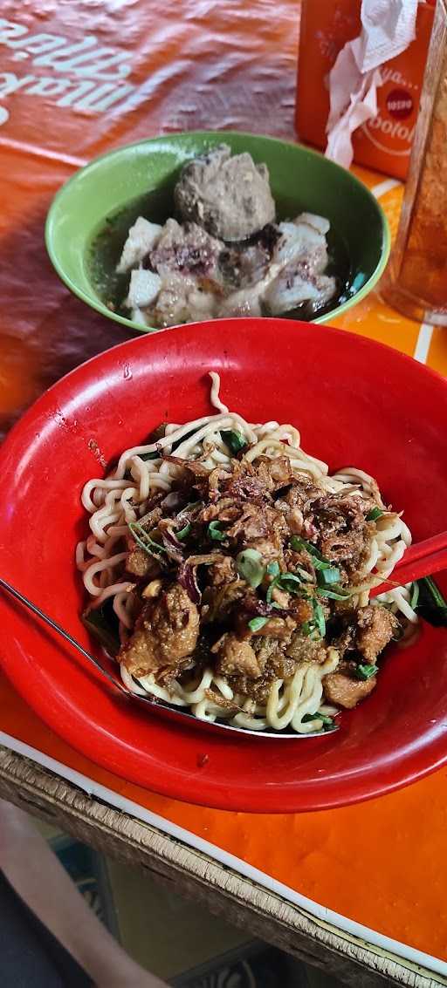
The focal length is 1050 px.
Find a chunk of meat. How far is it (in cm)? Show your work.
Pixel: (225, 194)
Edges: (181, 173), (274, 215)
Apparent size = sqrt((274 - 181)**2 + (215 - 173)**2) = 102 px
Real size ~ 4.7 cm
Distance = focal length * real size / apparent size = 1050 * 4.7 / 102 = 48.4 cm
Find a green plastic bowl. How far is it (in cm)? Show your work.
Pixel: (153, 195)
Edges: (49, 214), (378, 205)
Apparent size = sqrt((378 - 49)**2 + (214 - 205)**2) = 329 px
Real size ~ 15.4 cm
Distance = focal length * real size / apparent size = 1050 * 15.4 / 329 = 49.1 cm
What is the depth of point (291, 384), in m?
0.40
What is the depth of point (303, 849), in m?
0.36
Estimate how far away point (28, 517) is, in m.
0.36
